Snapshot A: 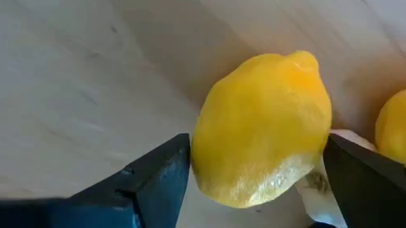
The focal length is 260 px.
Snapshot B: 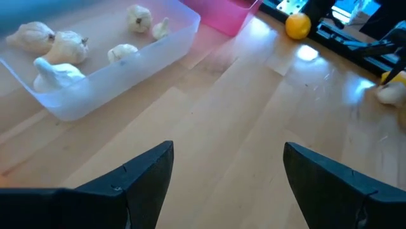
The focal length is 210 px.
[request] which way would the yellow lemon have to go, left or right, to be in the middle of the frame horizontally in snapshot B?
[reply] left
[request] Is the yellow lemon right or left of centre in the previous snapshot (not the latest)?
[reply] right
